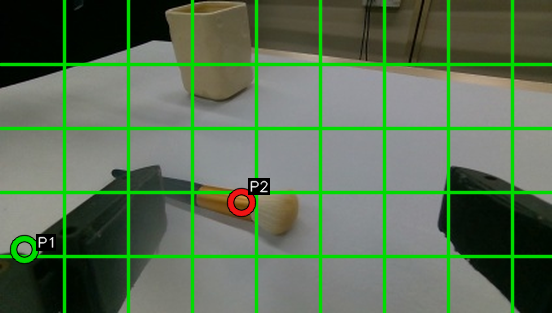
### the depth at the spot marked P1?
Approximately 19.7 cm

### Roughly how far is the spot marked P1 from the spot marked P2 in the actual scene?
Approximately 15.6 cm

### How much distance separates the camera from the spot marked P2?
Approximately 19.9 cm

